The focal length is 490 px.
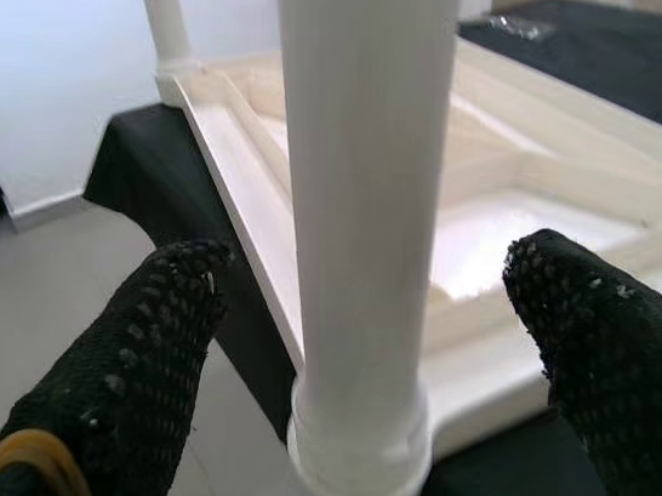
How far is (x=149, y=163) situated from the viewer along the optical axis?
16.39 inches

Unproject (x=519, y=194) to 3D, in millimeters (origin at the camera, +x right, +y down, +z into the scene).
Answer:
(120, -34, 312)

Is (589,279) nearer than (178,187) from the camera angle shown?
Yes

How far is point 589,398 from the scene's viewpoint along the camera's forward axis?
0.250ft

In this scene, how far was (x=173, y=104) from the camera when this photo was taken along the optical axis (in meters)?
0.497

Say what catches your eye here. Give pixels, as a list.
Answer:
- leg [361,182]

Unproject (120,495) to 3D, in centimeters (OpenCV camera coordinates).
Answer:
(-2.7, 3.1, 6.3)

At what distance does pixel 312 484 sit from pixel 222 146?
27.7cm

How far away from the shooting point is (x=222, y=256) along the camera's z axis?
0.316ft

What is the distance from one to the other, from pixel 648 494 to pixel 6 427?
80mm

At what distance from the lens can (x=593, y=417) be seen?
7.5 centimetres

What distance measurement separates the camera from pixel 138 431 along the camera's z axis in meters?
0.066

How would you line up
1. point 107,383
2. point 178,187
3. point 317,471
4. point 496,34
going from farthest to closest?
point 496,34 > point 178,187 > point 317,471 > point 107,383

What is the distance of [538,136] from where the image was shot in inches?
14.02

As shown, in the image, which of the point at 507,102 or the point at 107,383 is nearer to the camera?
the point at 107,383

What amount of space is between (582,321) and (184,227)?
309 millimetres

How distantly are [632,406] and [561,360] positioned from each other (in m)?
0.015

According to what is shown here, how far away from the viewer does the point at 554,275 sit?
0.283 ft
